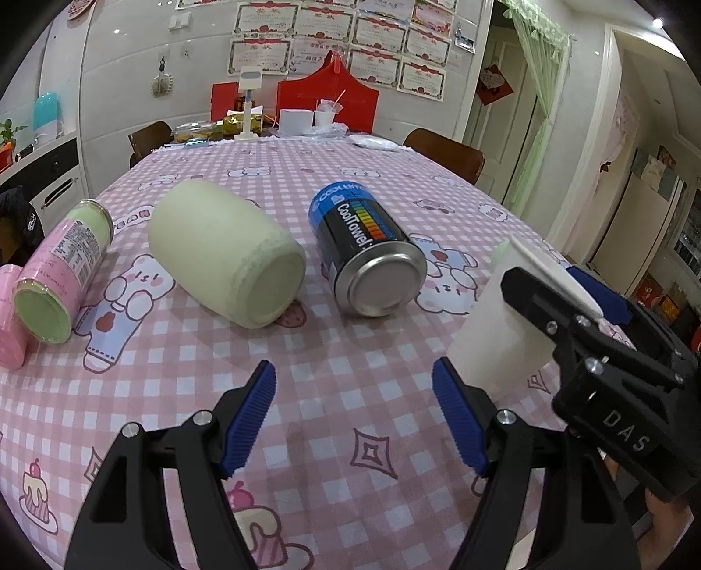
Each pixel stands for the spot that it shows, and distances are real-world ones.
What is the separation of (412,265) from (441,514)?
146 millimetres

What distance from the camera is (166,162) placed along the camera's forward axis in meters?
0.456

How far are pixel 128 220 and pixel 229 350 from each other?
27.0 centimetres

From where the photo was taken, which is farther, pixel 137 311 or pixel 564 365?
pixel 137 311

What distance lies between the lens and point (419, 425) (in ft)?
0.451

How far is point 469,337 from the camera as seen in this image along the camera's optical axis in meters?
0.140

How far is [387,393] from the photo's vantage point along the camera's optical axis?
0.152 meters

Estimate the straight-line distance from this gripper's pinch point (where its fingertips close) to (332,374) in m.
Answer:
0.031

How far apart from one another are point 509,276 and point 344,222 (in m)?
0.113

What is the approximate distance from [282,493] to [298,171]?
46.4 cm

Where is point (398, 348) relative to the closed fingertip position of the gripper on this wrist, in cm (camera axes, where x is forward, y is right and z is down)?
(4.9, 3.1, 0.3)

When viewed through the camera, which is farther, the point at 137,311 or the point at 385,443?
the point at 137,311

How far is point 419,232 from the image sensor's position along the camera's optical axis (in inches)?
12.66

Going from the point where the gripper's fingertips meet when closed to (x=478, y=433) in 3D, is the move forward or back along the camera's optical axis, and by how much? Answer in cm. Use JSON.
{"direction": "back", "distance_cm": 6.3}

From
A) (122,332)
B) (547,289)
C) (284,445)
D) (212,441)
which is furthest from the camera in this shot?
(122,332)

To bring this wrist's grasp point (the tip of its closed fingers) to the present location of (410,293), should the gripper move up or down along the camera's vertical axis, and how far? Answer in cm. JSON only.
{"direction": "up", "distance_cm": 3.5}

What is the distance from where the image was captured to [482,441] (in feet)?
0.211

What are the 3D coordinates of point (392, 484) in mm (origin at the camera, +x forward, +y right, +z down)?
(110, 20, 96)

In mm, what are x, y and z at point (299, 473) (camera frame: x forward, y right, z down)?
(108, -26, 87)

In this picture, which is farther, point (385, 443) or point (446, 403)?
point (385, 443)

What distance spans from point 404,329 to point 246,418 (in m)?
0.137

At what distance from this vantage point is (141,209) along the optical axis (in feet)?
0.903

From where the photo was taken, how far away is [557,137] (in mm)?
1378

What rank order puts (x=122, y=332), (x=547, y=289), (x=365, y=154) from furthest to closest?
(x=365, y=154) → (x=122, y=332) → (x=547, y=289)

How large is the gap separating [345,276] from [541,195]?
2310 mm

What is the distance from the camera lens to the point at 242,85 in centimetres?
52.5

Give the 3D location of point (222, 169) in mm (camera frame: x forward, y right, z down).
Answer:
(415, -238, -225)
